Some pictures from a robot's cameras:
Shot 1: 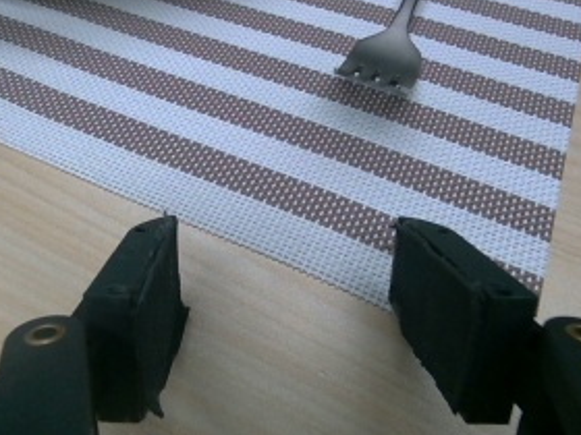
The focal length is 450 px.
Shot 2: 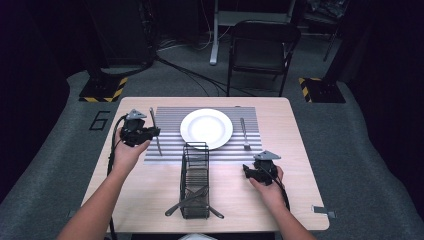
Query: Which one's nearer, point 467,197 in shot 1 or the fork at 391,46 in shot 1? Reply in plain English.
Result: Point 467,197 in shot 1, by the look of it.
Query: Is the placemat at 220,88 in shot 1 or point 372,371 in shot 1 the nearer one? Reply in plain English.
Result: Point 372,371 in shot 1 is the nearer one.
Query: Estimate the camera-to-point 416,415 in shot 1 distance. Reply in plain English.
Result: Roughly 10.0 centimeters.
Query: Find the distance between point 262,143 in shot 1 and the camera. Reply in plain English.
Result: About 13.6 centimeters.
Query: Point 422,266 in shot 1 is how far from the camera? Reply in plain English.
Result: Its depth is about 8.5 centimeters.
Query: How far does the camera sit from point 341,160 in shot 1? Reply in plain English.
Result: Estimated at 13.5 centimeters.
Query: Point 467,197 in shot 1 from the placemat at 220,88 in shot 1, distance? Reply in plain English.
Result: Roughly 8.3 centimeters in a straight line.
